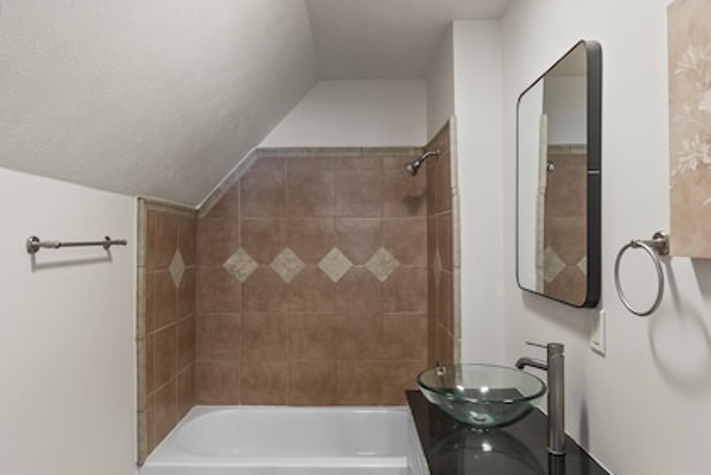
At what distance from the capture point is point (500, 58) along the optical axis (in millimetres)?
2419

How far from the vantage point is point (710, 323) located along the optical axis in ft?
3.37

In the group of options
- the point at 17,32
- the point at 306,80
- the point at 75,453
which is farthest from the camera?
the point at 306,80

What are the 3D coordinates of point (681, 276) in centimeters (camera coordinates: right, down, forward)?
(71, 8, 111)

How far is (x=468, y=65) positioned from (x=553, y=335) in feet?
4.32

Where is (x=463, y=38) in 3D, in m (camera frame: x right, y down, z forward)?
(0.51, -0.95, 2.43)

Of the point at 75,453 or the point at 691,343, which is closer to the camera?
the point at 691,343

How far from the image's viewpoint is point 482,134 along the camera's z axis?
7.90ft

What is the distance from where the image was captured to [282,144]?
10.7 feet

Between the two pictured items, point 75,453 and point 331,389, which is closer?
point 75,453

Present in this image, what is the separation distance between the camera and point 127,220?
7.47 ft

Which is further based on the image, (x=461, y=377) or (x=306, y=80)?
(x=306, y=80)

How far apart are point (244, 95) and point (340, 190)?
3.36ft

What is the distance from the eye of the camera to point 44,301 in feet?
5.29

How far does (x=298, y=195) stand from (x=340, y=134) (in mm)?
476

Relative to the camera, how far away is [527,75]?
209 centimetres

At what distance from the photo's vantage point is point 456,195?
2410 millimetres

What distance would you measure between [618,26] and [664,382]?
3.05 ft

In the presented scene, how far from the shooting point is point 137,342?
2354mm

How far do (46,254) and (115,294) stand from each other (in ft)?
1.79

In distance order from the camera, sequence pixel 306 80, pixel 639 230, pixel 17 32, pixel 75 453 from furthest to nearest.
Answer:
pixel 306 80 → pixel 75 453 → pixel 639 230 → pixel 17 32

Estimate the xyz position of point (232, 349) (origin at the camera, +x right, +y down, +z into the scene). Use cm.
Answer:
(-80, 72, 323)

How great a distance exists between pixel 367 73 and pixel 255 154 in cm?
87
